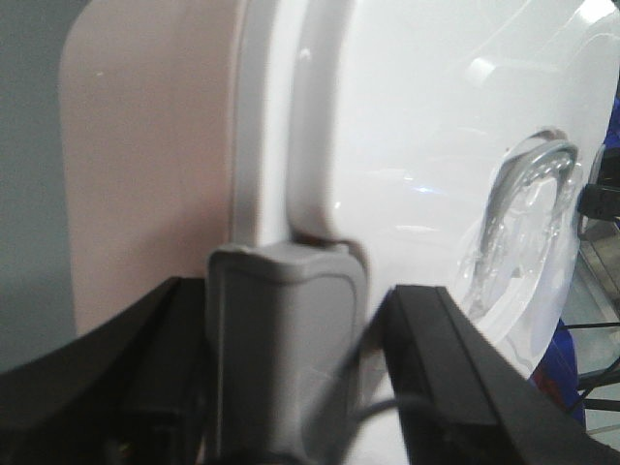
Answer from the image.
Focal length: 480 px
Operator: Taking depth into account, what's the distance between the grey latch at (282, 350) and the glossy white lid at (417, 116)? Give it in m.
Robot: 0.061 metres
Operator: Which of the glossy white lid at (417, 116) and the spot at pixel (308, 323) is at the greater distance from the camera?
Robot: The glossy white lid at (417, 116)
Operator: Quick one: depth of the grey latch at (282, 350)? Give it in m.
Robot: 0.086 metres
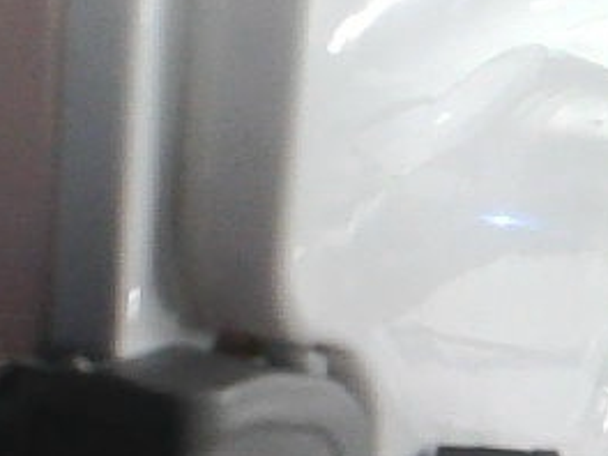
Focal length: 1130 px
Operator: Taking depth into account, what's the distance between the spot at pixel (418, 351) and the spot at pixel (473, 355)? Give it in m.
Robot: 0.012 metres
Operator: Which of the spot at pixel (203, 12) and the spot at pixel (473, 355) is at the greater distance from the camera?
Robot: The spot at pixel (473, 355)
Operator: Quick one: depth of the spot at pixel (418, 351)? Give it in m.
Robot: 0.116 metres
